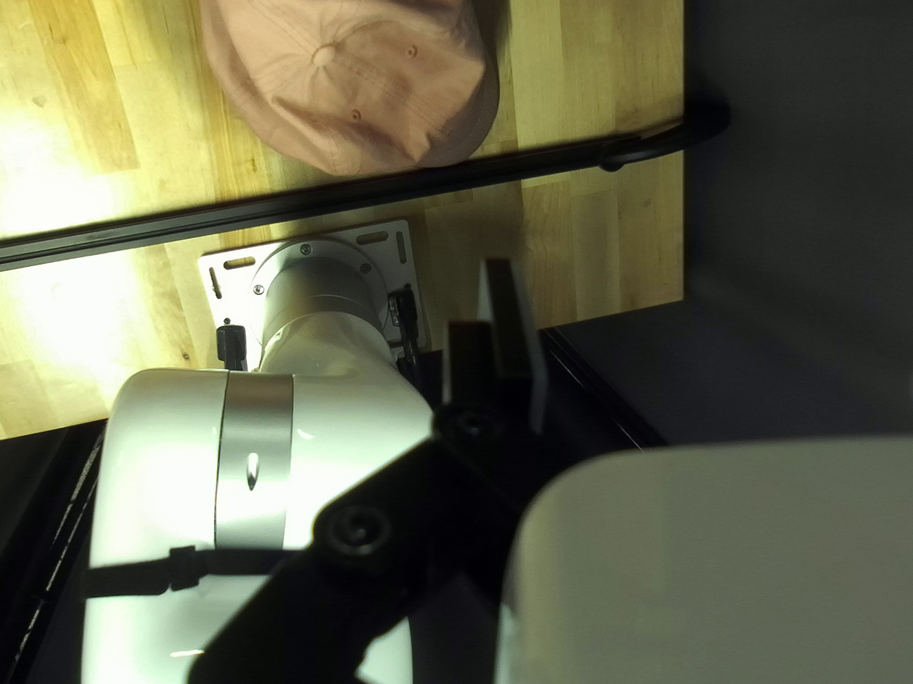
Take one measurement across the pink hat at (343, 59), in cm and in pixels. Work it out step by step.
True size ≈ 19.1 cm
Opposite edges: (209, 59), (491, 59)
Apparent size = 491 - 209 = 282 px
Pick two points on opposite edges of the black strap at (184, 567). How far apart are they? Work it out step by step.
True size ≈ 9.6 cm
Opposite edges: (86, 586), (282, 549)
Apparent size = √((282 - 86)² + (586 - 549)²) = 199 px
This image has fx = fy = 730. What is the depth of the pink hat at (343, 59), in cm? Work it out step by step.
Depth = focal length × true size / apparent size = 730 × 19.1 / 282 = 49.4 cm
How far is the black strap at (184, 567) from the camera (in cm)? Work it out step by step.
Depth = focal length × true size / apparent size = 730 × 9.6 / 199 = 35.2 cm
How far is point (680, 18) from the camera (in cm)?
63.5
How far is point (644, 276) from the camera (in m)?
0.72
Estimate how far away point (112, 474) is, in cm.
35.8
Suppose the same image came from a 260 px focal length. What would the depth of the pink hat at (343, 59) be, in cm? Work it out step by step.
Depth = focal length × true size / apparent size = 260 × 19.1 / 282 = 17.6 cm
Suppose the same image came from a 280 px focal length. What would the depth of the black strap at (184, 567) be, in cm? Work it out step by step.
Depth = focal length × true size / apparent size = 280 × 9.6 / 199 = 13.5 cm
